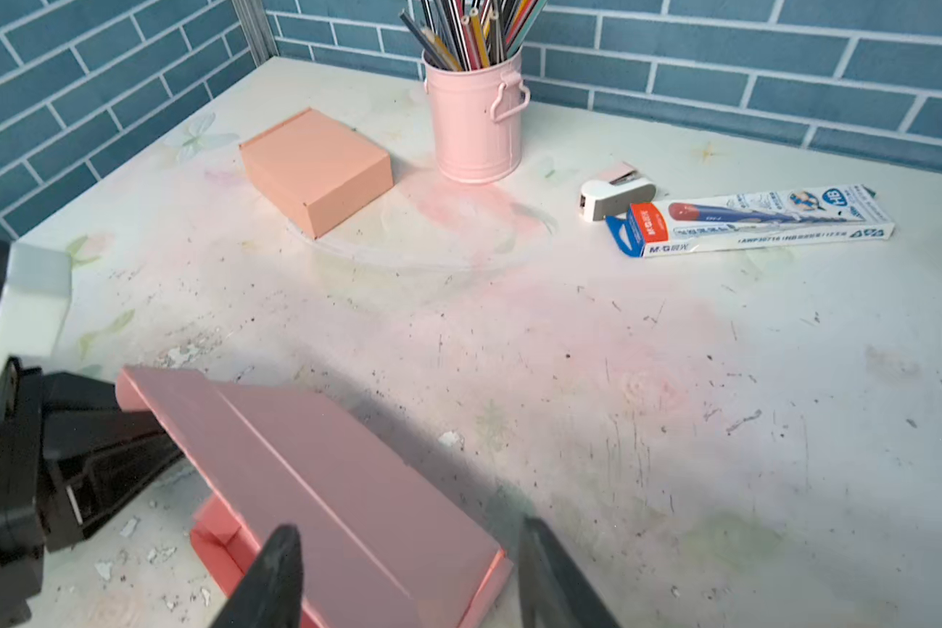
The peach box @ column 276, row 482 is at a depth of 18.8 cm.
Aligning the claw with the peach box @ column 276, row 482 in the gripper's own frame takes 4.6 cm to the left and 6.7 cm down.
